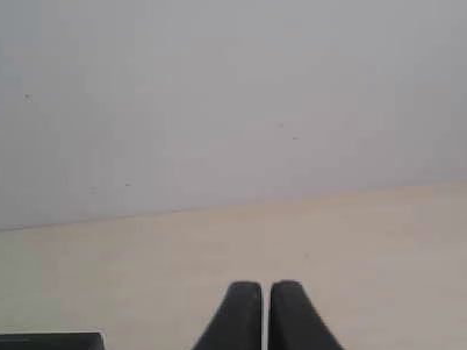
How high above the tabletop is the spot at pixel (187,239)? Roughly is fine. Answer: 0 centimeters
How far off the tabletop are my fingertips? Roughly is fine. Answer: 23 centimeters
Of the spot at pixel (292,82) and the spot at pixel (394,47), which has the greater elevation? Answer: the spot at pixel (394,47)
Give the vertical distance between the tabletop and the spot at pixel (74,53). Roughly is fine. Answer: 21 centimeters
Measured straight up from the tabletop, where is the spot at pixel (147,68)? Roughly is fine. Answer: 18 centimeters
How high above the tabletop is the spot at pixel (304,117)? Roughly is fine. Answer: 11 centimeters
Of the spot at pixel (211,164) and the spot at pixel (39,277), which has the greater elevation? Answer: the spot at pixel (211,164)
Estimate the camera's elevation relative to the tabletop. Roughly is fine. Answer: 30 centimeters
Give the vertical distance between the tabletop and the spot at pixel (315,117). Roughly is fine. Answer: 11 centimeters
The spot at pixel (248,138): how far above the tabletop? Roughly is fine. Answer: 9 centimeters
